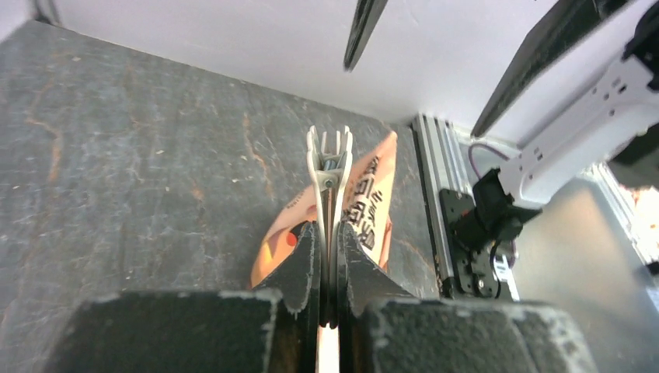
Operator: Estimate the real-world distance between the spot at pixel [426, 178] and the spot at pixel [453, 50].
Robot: approximately 24.9 cm
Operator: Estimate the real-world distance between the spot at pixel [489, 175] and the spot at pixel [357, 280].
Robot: approximately 45.8 cm
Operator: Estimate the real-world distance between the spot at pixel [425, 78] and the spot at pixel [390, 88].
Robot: approximately 7.3 cm
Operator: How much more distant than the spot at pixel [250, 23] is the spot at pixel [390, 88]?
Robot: approximately 10.9 cm
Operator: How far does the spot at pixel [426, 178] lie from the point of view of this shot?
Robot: approximately 65.7 cm
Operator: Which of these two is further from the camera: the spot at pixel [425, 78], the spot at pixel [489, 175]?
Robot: the spot at pixel [425, 78]
